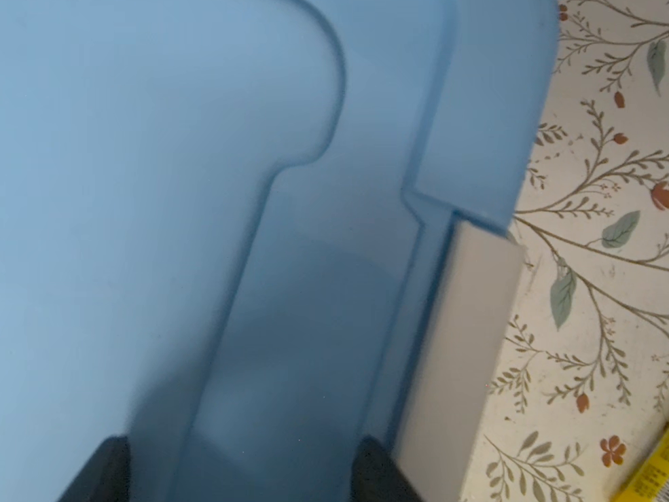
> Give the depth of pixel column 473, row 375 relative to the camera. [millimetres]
It's 105 mm away.
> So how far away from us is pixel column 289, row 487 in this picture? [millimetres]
Roughly 98 mm.
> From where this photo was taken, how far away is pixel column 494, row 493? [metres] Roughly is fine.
About 0.31 m.
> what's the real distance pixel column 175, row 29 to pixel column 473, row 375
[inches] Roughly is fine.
Close to 4 in.
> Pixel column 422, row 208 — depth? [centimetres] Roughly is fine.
That's 10 cm.
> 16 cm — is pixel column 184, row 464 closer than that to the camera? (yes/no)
yes
